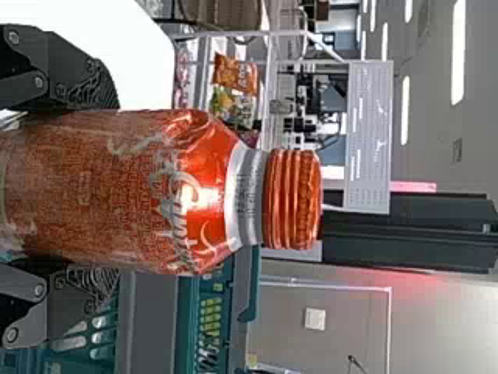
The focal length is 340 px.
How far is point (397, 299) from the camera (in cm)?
206.0
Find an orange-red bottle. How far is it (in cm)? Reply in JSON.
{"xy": [78, 211], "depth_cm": 12.7}
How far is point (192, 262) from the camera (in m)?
0.126
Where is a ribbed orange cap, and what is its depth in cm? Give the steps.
Location: (291, 189)
Edge pixels: (263, 199), (321, 199)
Size in the image = 321 - 263 = 58 px
Actual size ≈ 2.3 cm
Depth = focal length * actual size / size in the image = 340 * 2.3 / 58 = 13.5 cm
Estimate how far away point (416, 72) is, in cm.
558.0
